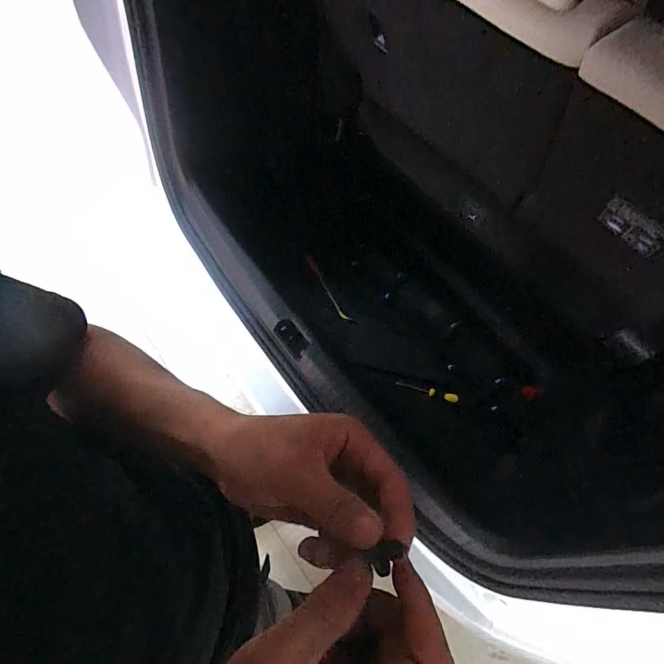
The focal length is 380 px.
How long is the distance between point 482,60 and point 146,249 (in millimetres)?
941

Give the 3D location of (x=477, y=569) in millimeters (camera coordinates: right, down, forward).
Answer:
(257, 419, 678)

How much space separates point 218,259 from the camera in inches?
38.78

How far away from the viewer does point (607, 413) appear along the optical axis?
0.953 m

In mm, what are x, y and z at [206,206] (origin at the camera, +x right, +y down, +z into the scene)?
(-339, -339, 1037)

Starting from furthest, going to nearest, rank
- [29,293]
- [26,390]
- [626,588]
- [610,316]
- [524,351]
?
[524,351] → [610,316] → [626,588] → [29,293] → [26,390]

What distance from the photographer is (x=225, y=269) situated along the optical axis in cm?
97.6

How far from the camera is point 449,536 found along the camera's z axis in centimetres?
73.0

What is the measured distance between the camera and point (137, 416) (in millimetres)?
294

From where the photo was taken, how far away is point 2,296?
0.298 meters

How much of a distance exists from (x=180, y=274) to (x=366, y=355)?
0.645 metres

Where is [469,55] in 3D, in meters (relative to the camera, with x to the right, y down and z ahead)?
(0.275, -0.554, 0.769)

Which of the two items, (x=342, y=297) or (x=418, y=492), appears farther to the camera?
(x=342, y=297)

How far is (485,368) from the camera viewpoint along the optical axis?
44.80 inches

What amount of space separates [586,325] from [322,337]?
78.6 centimetres

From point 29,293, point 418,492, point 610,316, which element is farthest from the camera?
point 610,316

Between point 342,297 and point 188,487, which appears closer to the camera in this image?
point 188,487

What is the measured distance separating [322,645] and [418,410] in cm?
103.8

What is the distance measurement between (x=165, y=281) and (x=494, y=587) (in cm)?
99.3

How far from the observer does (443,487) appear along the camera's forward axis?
3.627ft

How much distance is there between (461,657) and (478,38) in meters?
1.595

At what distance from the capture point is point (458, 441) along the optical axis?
3.701 feet

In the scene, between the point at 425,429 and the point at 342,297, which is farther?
the point at 342,297
